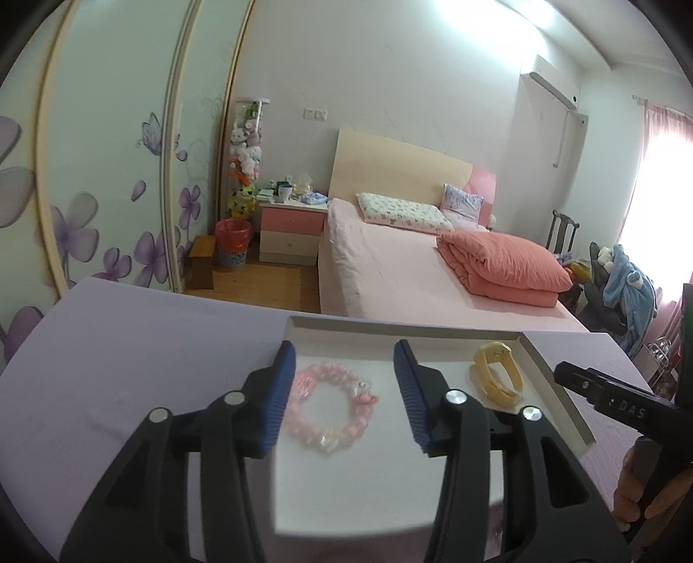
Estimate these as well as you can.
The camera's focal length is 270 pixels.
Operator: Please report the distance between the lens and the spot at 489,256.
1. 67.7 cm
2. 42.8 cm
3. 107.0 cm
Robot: 3
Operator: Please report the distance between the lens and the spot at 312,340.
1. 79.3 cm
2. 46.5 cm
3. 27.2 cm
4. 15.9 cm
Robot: 3
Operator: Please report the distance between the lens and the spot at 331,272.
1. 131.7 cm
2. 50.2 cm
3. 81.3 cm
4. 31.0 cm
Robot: 1
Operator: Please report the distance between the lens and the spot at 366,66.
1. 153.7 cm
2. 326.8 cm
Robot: 1
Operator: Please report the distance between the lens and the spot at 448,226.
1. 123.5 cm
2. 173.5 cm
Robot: 2
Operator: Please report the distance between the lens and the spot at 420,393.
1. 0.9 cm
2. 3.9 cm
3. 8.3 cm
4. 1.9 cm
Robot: 3
